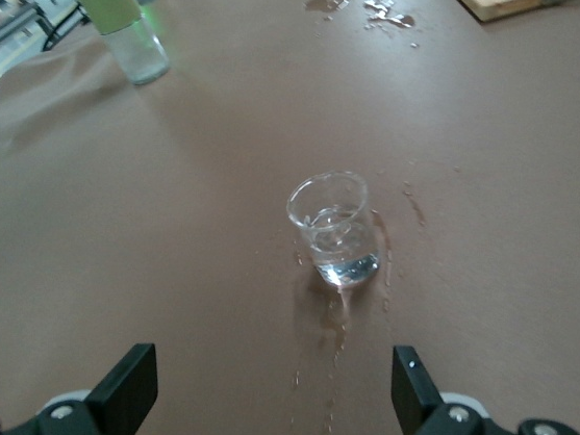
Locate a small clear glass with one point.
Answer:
(333, 229)

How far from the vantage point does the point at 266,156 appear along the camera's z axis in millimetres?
387

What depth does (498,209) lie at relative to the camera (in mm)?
262

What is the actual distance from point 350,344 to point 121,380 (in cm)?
14.0

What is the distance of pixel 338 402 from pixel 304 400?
1.9cm

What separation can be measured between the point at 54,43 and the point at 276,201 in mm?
979

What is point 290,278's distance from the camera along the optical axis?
27.8 centimetres

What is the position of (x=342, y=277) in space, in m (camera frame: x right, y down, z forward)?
(0.034, 0.039, 0.260)

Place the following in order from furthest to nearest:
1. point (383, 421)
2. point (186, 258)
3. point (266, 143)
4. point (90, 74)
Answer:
point (90, 74) → point (266, 143) → point (186, 258) → point (383, 421)

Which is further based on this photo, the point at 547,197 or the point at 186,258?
the point at 186,258

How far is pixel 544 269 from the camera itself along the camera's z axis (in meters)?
0.224

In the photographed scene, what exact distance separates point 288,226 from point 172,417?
149mm

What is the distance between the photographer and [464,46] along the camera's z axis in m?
0.415

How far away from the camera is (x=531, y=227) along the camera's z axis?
0.804 ft

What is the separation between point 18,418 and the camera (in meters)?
0.269

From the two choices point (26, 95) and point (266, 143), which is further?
point (26, 95)

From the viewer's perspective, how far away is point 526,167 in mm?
279

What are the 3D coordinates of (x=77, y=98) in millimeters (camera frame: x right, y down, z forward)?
(-352, -198, 672)
